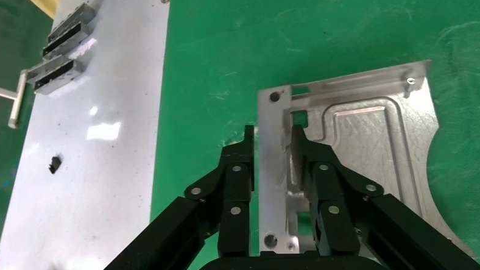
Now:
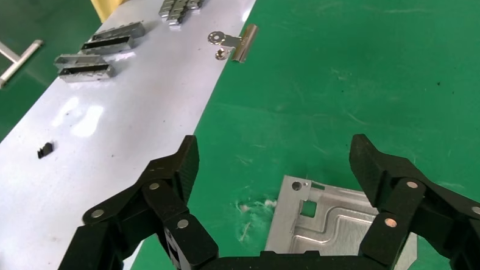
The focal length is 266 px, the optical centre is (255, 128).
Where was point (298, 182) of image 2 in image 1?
[276, 92]
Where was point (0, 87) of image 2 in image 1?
[15, 126]
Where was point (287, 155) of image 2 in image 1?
[262, 71]
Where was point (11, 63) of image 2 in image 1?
[12, 100]
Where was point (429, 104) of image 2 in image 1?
out of view
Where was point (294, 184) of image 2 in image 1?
[272, 96]
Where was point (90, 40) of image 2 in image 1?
[48, 44]
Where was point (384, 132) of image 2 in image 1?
out of view
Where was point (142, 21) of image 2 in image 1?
[87, 2]
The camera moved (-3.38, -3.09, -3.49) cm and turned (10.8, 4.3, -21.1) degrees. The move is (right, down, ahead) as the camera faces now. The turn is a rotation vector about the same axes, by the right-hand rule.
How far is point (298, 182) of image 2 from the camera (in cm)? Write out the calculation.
In image 1: (276, 92)
Lens distortion: small
Corrected for the turn = (276, 92) rotated by (-10.8, -4.3, 21.1) degrees = (259, 148)
Shift in x = 259 - 298 = -39 px
Pixels from centre = 259 - 255 = 4 px
Depth = (focal length * move right - pixels from centre * move ahead) / shift = (266 * (-3.38) - 4 * (-3.49)) / (-39) = (-899.08 - (-13.96)) / (-39) = -885.12 / (-39) = 22.7 cm
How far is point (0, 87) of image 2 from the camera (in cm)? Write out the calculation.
In image 1: (15, 126)
Lens distortion: small
Corrected for the turn = (15, 126) rotated by (-10.8, -4.3, 21.1) degrees = (-10, 81)
Shift in x = -10 - 0 = -10 px
Pixels from centre = -10 - 255 = -265 px
Depth = (focal length * move right - pixels from centre * move ahead) / shift = (266 * (-3.38) - (-265) * (-3.49)) / (-10) = (-899.08 - 924.85) / (-10) = -1823.93 / (-10) = 182.4 cm
